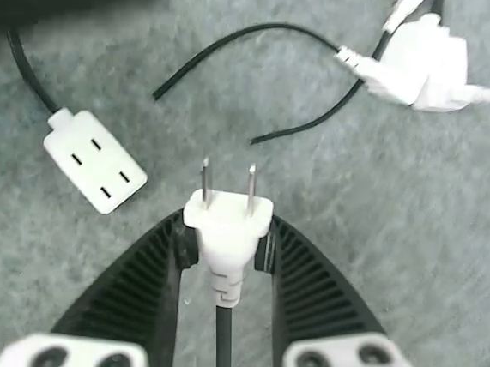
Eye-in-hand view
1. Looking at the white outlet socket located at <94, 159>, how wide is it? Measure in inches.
1.3 in
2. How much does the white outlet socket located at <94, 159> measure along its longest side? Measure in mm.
58 mm
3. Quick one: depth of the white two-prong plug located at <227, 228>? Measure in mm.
122 mm
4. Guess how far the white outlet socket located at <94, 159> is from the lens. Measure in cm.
21.0 cm
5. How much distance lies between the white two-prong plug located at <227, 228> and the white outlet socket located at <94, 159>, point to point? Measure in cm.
11.7 cm
